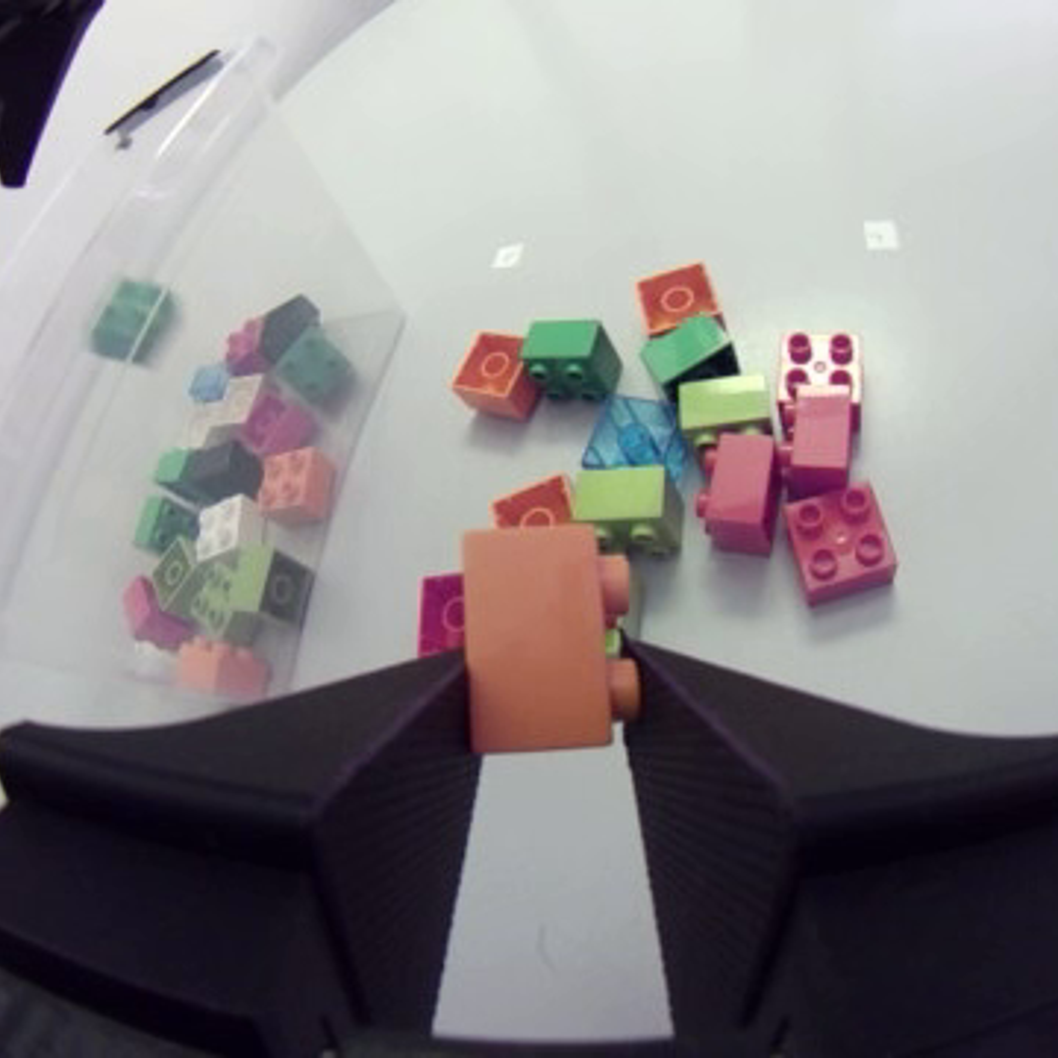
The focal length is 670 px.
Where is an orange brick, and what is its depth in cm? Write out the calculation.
Position in the image: (536, 624)
Edges: (543, 527), (555, 747)
Apparent size = sqrt((555 - 543)^2 + (747 - 527)^2) = 220 px
Real size: about 3.1 cm
Distance from the camera = focal length * real size / apparent size = 670 * 3.1 / 220 = 9.4 cm
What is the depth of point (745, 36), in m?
0.377
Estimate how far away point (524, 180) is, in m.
0.381
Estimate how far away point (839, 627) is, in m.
0.206
